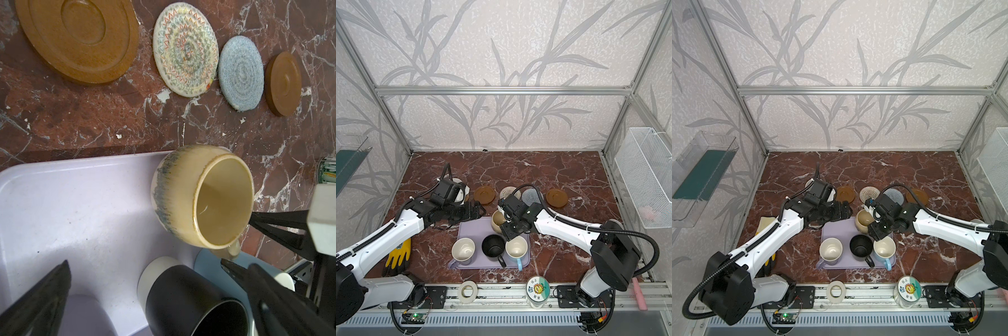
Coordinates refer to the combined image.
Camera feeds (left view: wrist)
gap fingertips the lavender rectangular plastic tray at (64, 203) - 13.3 cm
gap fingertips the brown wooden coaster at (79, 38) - 20.2 cm
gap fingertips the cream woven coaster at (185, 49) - 24.5 cm
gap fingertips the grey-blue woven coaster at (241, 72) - 31.0 cm
